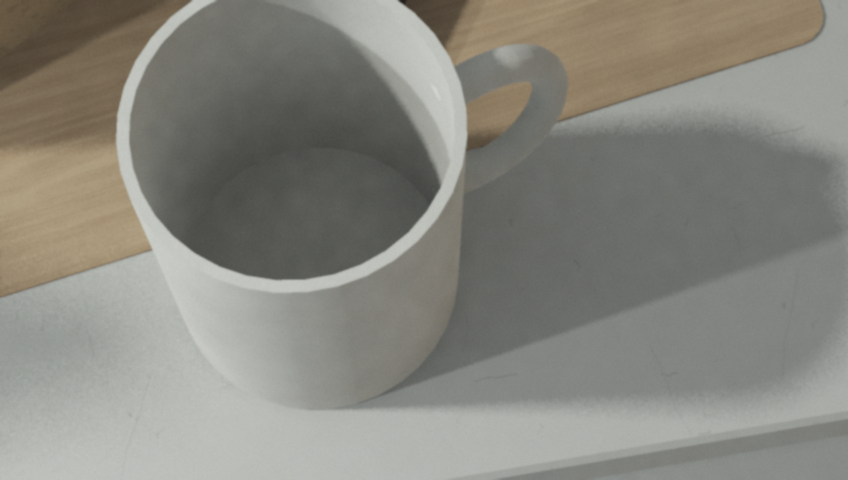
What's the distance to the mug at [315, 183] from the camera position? About 20.7 in.
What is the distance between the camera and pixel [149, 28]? About 21.6 in.
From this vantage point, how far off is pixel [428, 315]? About 18.7 in.
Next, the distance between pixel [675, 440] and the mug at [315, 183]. About 5.2 in.
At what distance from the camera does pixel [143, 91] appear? About 16.8 in.
